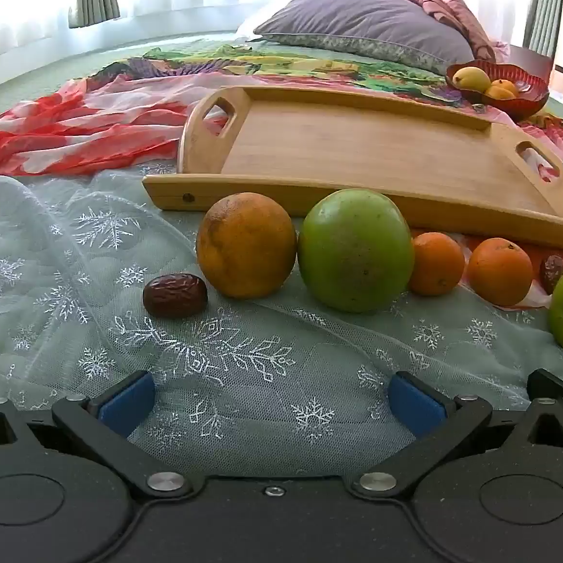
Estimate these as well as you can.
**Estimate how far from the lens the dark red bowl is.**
51.1 centimeters

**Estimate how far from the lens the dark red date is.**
15.9 centimeters

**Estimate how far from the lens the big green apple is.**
14.9 centimeters

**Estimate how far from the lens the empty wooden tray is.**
30.3 centimeters

